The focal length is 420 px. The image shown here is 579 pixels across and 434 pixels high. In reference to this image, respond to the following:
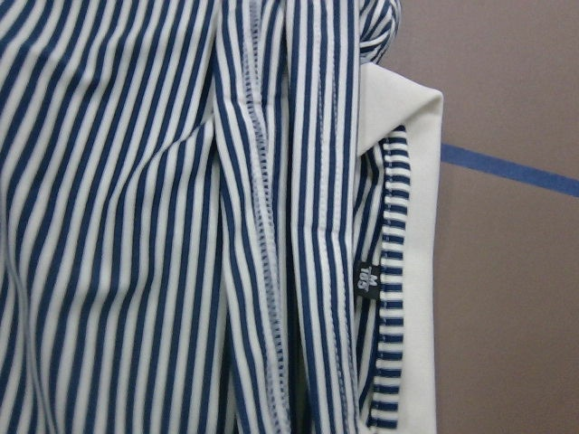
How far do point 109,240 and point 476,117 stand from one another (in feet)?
0.612

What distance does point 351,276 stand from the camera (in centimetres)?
16.5

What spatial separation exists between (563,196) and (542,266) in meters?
0.043

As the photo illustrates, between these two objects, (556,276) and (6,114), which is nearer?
(6,114)

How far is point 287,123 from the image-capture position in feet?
0.566

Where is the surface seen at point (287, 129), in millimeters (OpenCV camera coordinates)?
(-1, -35, 172)

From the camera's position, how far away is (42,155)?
152 millimetres

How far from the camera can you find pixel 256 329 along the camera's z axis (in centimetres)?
14.9

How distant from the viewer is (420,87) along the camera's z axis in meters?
0.187

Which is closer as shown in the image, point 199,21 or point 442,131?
point 199,21

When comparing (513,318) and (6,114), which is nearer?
(6,114)

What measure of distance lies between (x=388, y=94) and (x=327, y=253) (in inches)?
3.07

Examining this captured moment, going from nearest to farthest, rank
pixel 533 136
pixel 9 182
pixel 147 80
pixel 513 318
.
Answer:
1. pixel 9 182
2. pixel 147 80
3. pixel 513 318
4. pixel 533 136

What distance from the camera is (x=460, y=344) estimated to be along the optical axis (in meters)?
0.188

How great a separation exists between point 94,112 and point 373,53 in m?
0.124

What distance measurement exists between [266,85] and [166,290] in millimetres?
90

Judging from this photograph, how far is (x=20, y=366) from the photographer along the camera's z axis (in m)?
0.138

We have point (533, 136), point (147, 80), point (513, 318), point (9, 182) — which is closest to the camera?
point (9, 182)

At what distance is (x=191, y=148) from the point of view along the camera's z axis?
16.1cm

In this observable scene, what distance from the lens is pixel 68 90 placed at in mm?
159

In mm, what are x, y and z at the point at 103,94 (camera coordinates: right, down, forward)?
(-73, -47, 164)

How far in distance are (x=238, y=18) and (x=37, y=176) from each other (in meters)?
0.101

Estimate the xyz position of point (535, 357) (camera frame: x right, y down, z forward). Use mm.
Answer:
(115, 67, 197)
